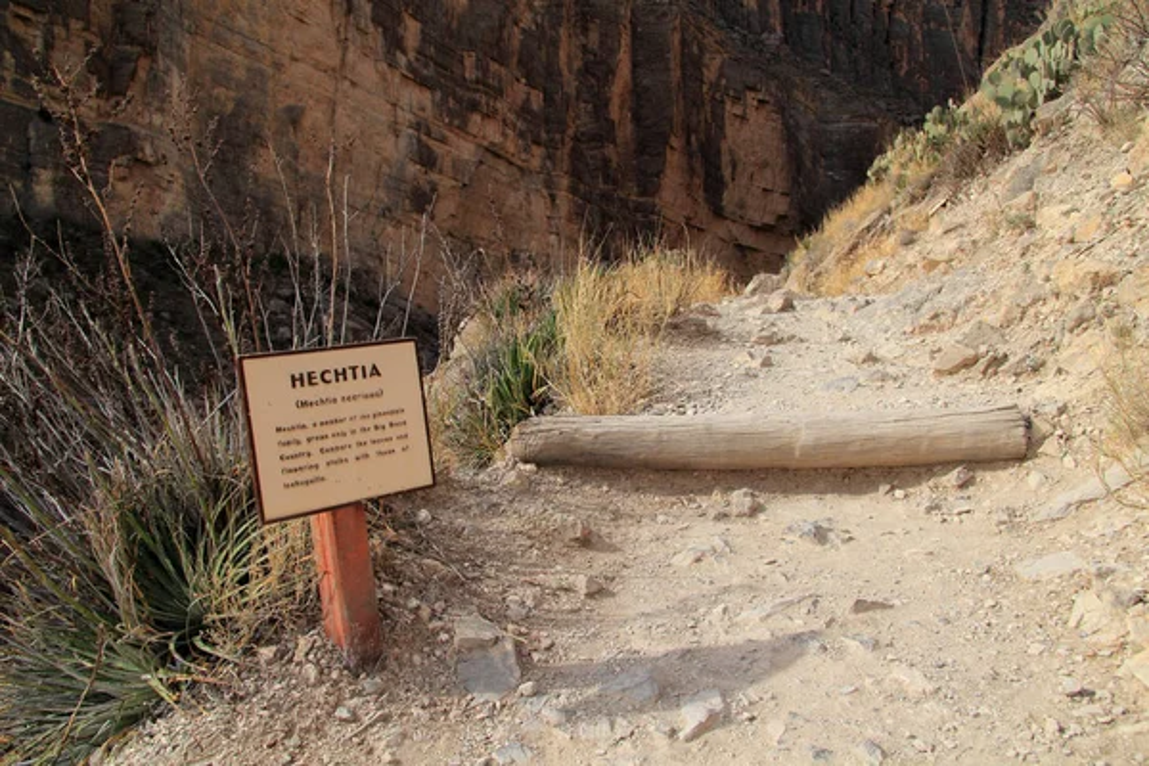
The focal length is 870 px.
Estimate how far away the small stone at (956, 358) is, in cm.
550.8
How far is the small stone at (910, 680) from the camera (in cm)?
276.6
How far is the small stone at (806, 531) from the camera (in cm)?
405.1
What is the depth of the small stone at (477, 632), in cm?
314.5
